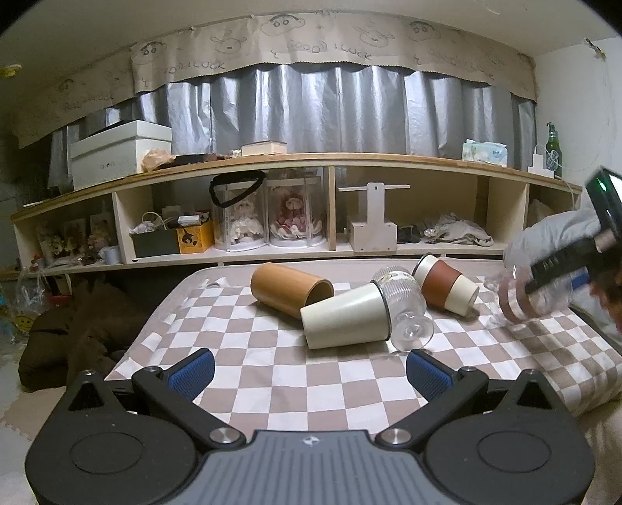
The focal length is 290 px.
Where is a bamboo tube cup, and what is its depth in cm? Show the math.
Location: (290, 289)
Opposite edges: (281, 312), (298, 270)
Apparent size = sqrt((298 - 281)^2 + (312 - 270)^2) = 45 px
Physical size ≈ 6.8 cm
Distance from the camera = focal length * physical size / apparent size = 290 * 6.8 / 45 = 43.8 cm
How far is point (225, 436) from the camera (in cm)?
6.2
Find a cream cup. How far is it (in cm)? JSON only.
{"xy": [346, 321], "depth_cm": 35.0}
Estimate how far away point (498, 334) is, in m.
0.371
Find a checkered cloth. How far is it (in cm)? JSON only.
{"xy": [272, 373], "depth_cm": 33.6}
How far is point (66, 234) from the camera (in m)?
0.978
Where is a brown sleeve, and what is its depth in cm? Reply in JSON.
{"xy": [445, 286], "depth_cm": 41.8}
